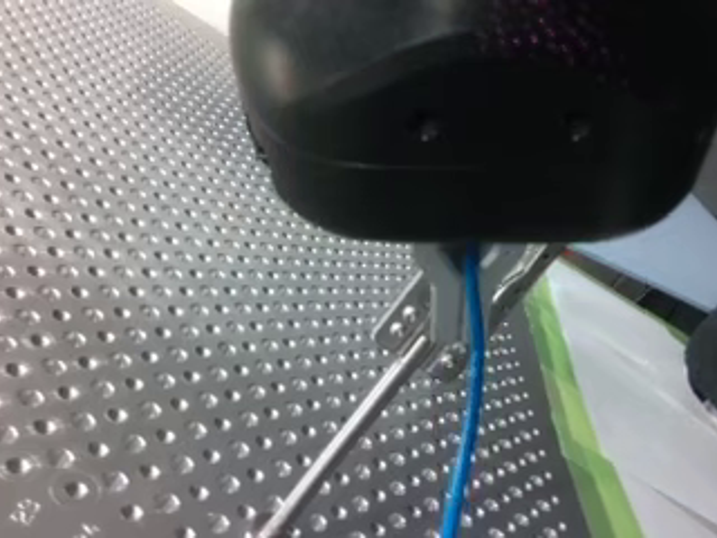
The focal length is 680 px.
Which sits in front relative to the camera, the metal post at (343, 438) or the spot at pixel (424, 411)?
1. the metal post at (343, 438) 2. the spot at pixel (424, 411)

1

The spot at pixel (146, 104) is how far from the camera?
1. 53 cm 2. 24 cm

1

Where along the depth axis is the spot at pixel (36, 402), counting from the camera?
1. 8 cm 2. 14 cm 3. 26 cm 4. 4 cm

3

If you measured straight from the spot at pixel (36, 402) to the spot at pixel (146, 104) with a ruler, what would you get?
1. 32 cm 2. 98 cm 3. 173 cm 4. 56 cm

1

what depth is the spot at pixel (23, 84) at
1. 45 cm 2. 93 cm

1

Can you see whether the spot at pixel (135, 151) or the spot at pixel (399, 444) is farther from the camera?
1. the spot at pixel (399, 444) 2. the spot at pixel (135, 151)

2

For this image, is the spot at pixel (328, 404) less than 10 cm away from the camera?
1. No 2. Yes

1

The spot at pixel (328, 404) is how far from the metal post at (343, 438)?
1. 3 cm 2. 6 cm 3. 22 cm 4. 12 cm

4

